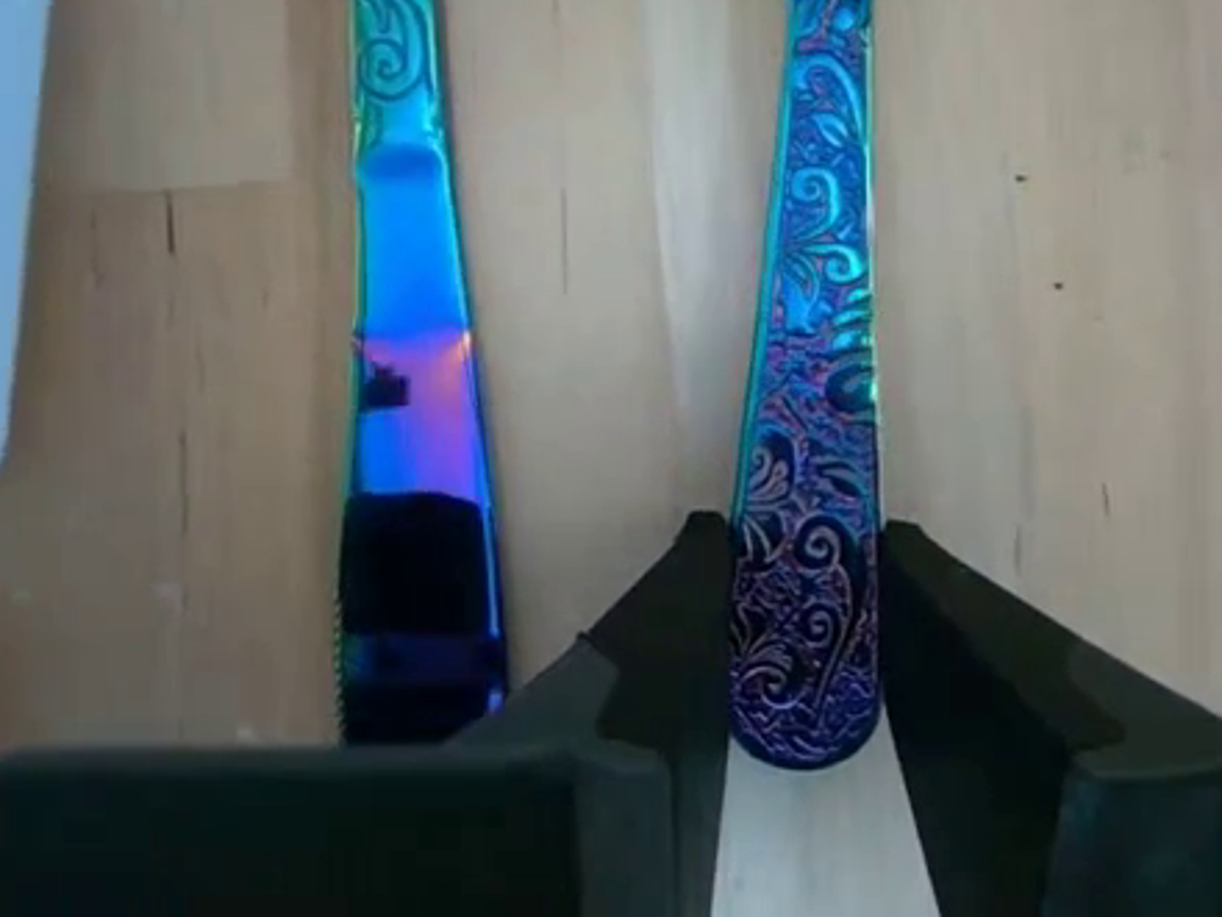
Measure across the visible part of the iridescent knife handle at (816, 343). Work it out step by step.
Real size ≈ 1.3 cm
Edges: (756, 343), (873, 343)
Size in pixels = 873 − 756 = 117 px
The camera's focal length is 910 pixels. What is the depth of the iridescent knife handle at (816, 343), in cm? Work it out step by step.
Distance = focal length × real size ÷ size in pixels = 910 × 1.3 ÷ 117 = 10.1 cm
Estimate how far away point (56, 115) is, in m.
0.10
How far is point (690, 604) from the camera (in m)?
0.08
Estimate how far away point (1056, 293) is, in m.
0.10
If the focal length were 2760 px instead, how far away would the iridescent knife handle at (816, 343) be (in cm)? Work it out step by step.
Distance = focal length × real size ÷ size in pixels = 2760 × 1.3 ÷ 117 = 30.7 cm
